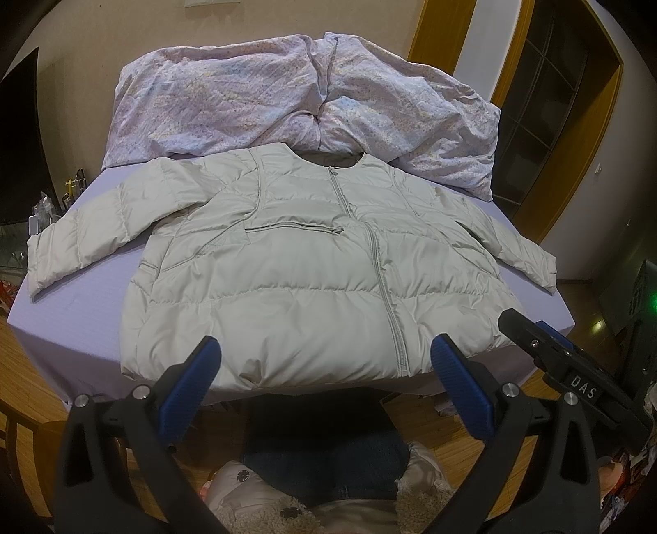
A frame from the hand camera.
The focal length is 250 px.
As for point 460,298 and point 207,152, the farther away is point 207,152.
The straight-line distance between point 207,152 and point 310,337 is 52.3 centimeters.
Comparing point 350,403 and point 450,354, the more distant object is point 350,403.
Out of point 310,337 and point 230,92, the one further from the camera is point 230,92.
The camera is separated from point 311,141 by 56.9 centimeters.
